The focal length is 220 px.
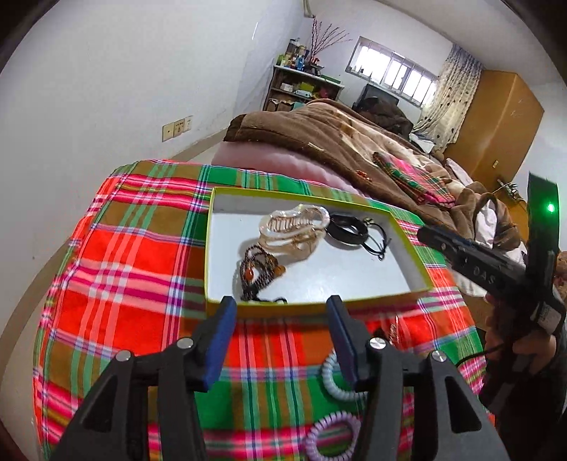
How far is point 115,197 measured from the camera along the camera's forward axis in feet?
0.750

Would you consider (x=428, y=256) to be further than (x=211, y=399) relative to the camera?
Yes

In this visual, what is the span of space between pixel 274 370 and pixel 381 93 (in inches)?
107.14

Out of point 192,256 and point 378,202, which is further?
point 378,202

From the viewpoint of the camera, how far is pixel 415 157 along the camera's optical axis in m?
1.407

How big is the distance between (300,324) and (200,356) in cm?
13.6

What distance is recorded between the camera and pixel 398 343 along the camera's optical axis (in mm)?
198

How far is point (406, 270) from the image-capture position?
0.285 m

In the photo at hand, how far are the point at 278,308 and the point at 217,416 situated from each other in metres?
0.102

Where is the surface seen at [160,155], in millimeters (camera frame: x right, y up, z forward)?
(-650, 406, 988)

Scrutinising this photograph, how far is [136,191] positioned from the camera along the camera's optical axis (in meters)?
0.250

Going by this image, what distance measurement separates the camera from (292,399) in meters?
0.137

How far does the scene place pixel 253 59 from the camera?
4.471 ft

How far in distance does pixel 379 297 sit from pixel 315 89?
2.423 meters

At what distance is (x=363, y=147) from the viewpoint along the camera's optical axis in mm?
819

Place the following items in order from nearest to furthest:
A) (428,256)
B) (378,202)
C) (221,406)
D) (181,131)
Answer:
(221,406)
(428,256)
(378,202)
(181,131)

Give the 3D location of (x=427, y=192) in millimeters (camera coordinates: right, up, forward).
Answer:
(475, 132, 604)

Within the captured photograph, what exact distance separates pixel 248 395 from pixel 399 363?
12.7 cm

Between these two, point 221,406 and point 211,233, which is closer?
point 221,406

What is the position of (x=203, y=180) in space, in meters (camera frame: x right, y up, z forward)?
(-0.117, 0.074, 0.302)

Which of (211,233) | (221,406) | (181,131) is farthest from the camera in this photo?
(181,131)

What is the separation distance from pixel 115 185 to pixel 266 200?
22.1 centimetres

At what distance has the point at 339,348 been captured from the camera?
0.255 feet
